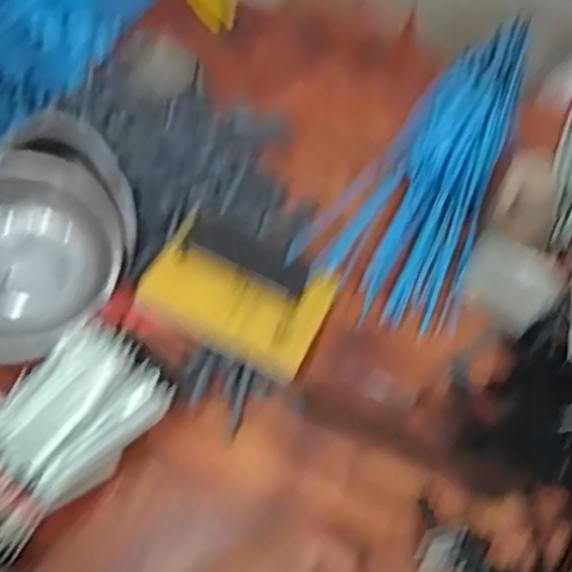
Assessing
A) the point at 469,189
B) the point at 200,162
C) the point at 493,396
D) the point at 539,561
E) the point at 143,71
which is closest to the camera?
the point at 539,561

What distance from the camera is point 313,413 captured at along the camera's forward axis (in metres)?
0.809

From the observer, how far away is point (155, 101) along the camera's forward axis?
3.428ft

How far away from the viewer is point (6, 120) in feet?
3.388

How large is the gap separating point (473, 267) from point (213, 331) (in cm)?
34.1

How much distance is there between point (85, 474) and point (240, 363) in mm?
210

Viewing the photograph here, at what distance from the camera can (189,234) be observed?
874 millimetres

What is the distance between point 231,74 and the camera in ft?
3.808

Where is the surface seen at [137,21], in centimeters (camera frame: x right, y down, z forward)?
(-26.5, -47.6, 124.5)

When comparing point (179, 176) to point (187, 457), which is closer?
point (187, 457)

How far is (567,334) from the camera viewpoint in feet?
2.720

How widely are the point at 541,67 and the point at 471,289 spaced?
1.305 metres

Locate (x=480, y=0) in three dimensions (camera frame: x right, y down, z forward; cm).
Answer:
(57.4, -84.4, 195.8)

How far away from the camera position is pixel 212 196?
95.3 centimetres

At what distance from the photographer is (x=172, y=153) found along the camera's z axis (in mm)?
985

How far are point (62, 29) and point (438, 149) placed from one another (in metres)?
0.682

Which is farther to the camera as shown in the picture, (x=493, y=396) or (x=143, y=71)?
(x=143, y=71)

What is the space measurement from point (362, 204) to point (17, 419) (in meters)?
0.477

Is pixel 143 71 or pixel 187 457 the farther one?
pixel 143 71

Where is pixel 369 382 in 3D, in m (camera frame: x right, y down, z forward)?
(0.102, 0.118, 0.818)

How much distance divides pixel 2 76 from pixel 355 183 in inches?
22.76

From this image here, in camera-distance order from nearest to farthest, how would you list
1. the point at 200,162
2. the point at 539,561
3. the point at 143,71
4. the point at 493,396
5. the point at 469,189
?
1. the point at 539,561
2. the point at 493,396
3. the point at 469,189
4. the point at 200,162
5. the point at 143,71

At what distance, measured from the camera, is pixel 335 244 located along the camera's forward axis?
87.0 cm
